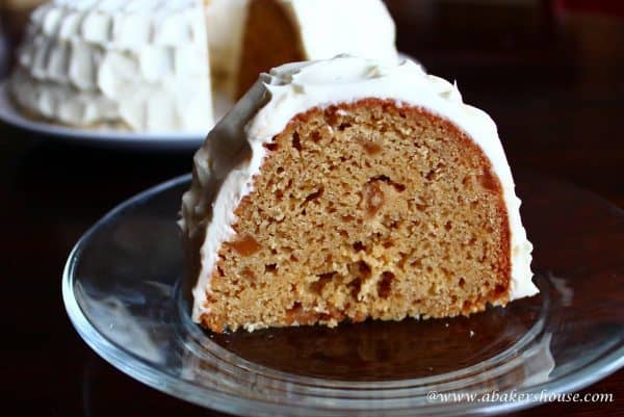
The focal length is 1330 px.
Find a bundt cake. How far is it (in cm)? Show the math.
Pixel: (352, 203)
Opposite edges: (183, 212), (514, 193)
Size in the image = √((514 − 183)² + (212 − 193)²) = 332 px
True size ≈ 9.3 cm
Depth = focal length × true size ÷ size in the image = 1330 × 9.3 ÷ 332 = 37.3 cm
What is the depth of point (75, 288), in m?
0.367
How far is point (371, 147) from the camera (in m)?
0.367
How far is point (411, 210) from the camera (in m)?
0.376
